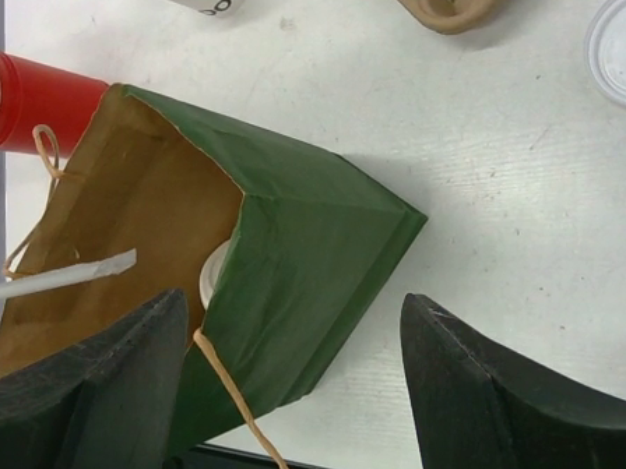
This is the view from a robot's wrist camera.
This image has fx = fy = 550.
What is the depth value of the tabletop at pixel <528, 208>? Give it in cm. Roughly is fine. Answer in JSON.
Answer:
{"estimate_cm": 44}
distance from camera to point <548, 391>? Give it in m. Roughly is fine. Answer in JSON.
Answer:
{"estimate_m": 0.08}
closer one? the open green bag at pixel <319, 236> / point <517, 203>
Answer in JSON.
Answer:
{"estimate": "open green bag at pixel <319, 236>"}
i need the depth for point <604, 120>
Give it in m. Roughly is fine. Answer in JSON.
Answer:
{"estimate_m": 0.42}
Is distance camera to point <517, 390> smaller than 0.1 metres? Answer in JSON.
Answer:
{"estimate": true}
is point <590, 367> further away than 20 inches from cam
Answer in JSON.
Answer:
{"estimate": false}
